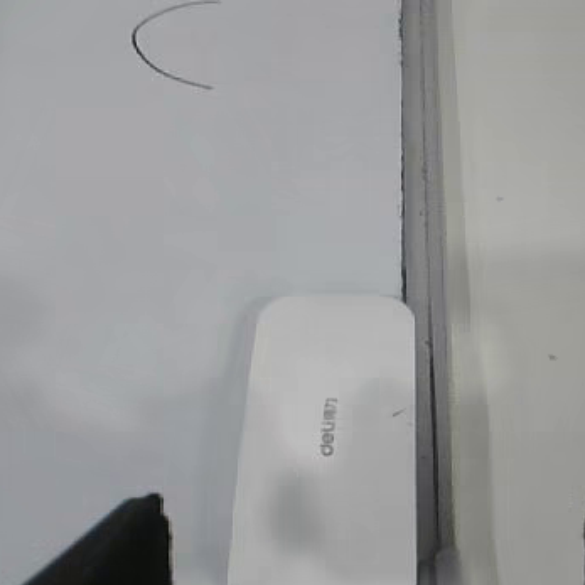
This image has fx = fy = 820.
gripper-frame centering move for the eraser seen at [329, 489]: 1.3 cm left and 7.5 cm down
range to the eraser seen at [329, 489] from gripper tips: 15.4 cm
